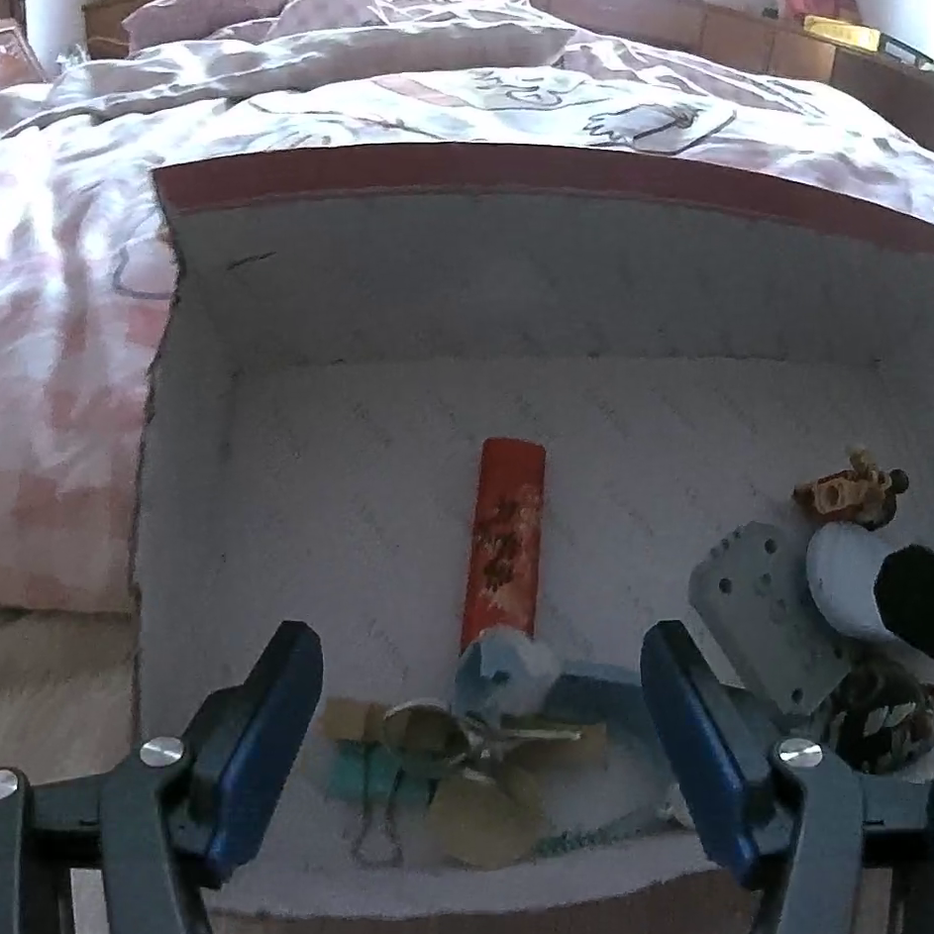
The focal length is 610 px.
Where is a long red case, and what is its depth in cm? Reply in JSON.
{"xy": [505, 547], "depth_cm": 17.0}
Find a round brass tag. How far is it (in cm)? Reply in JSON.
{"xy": [481, 823], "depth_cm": 14.0}
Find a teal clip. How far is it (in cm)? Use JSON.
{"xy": [365, 775], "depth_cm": 14.5}
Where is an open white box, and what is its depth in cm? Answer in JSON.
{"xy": [664, 324], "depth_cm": 20.1}
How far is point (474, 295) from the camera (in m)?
0.178
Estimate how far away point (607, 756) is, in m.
0.159
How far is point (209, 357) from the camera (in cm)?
16.8
